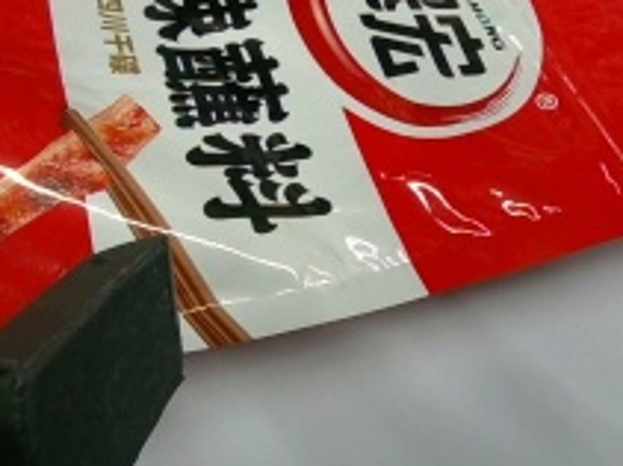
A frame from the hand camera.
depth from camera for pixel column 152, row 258 8.6 centimeters
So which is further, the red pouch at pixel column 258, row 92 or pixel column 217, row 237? the red pouch at pixel column 258, row 92
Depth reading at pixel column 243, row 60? 15.3 centimeters
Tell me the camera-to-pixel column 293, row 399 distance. 12.3 centimeters
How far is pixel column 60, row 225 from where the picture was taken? 11.7 centimeters
